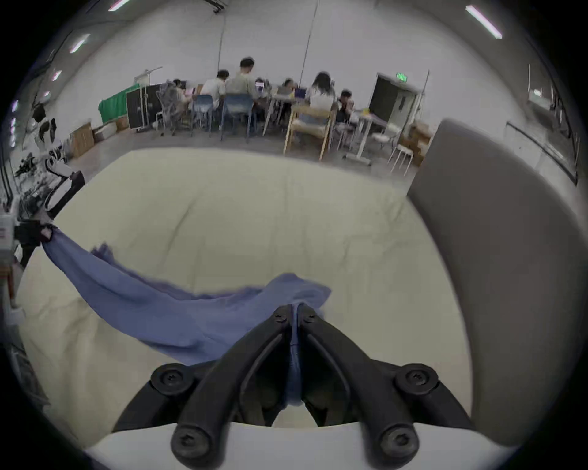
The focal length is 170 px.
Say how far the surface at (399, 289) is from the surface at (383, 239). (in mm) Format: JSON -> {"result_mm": 180}
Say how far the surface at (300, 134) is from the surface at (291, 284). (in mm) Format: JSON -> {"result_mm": 3191}
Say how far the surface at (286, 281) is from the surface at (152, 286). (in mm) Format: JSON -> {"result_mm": 320}
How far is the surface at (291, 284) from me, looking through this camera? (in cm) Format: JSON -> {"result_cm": 37.6}
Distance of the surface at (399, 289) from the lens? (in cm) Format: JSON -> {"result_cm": 40.0}
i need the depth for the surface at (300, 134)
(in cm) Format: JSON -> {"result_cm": 287.6}
